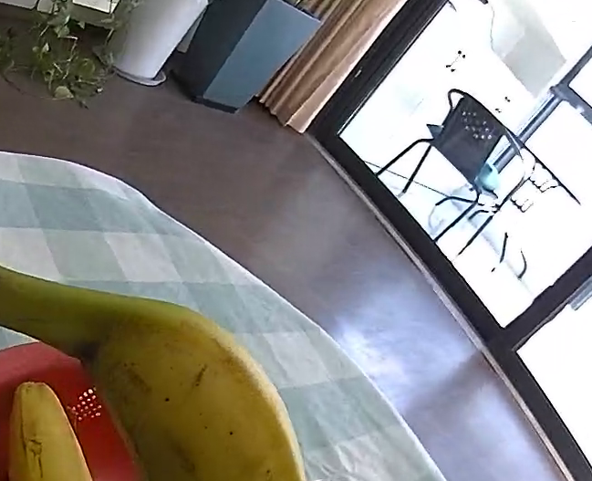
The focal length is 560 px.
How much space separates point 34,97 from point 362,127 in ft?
5.856

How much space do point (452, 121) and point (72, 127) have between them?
1.810 metres

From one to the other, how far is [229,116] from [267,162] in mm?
311

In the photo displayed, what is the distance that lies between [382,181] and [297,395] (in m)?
2.324

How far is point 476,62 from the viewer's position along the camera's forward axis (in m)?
3.036

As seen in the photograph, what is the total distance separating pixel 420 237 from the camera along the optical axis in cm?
252.4

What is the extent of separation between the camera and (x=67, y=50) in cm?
167.6

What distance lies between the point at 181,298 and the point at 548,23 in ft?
10.876

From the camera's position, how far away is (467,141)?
2614mm

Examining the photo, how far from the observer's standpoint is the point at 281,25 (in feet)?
6.964

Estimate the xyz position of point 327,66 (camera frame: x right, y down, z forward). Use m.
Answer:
(0.159, -0.812, 2.530)

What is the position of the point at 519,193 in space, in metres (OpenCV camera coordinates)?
(1.285, -0.312, 3.084)

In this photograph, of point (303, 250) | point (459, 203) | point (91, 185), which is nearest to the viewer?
point (91, 185)

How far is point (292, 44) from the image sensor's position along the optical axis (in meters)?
2.245

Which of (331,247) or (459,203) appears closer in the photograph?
(331,247)

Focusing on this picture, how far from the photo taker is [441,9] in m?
2.566

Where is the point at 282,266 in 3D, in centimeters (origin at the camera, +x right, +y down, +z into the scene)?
(-4.1, 7.8, 167.6)

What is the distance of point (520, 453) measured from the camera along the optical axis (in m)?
1.833

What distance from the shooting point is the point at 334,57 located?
2513 millimetres

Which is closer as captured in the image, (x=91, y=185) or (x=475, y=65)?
(x=91, y=185)

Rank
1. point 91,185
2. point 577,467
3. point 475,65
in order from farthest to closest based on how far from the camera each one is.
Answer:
1. point 475,65
2. point 577,467
3. point 91,185

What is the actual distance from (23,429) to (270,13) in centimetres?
206.1

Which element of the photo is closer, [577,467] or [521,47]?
[577,467]
